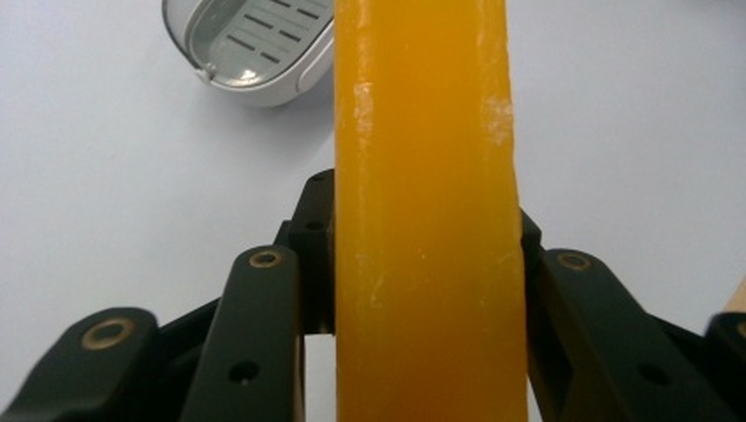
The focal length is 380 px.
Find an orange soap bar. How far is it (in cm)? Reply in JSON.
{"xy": [431, 303], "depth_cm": 7.0}
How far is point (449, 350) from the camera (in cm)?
7.0
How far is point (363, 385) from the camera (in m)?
0.069
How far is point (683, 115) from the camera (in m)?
0.235
